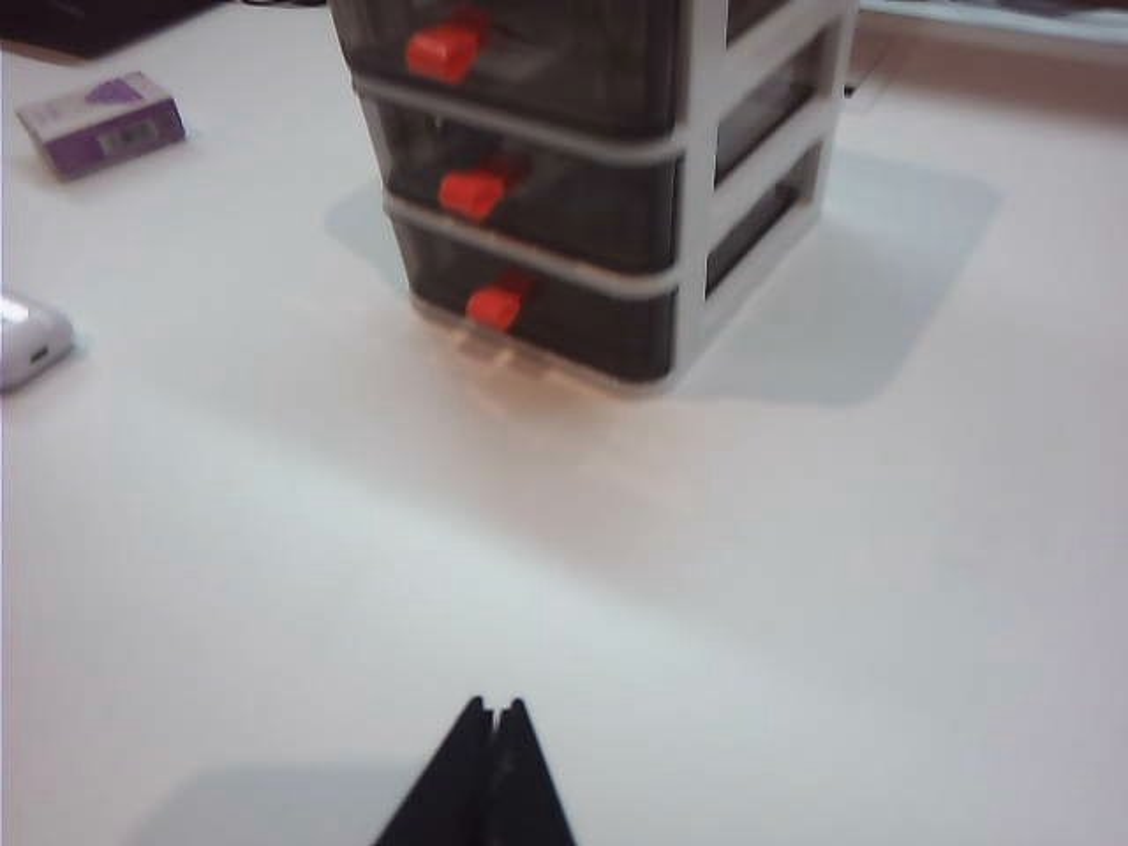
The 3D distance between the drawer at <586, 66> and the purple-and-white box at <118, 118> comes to 351 mm.
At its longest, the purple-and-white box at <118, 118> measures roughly 75 mm.
